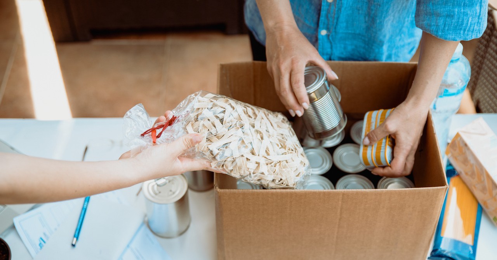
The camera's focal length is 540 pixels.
The blue pen is how far from the camera? Round it.
94 centimetres

From this vantage point, how far off is the plastic water bottle? Round it.
96 centimetres

Find the real distance, not the image one, between the spot at (159, 130) and the plastic water bottle at (450, 95). Round it.
52 centimetres

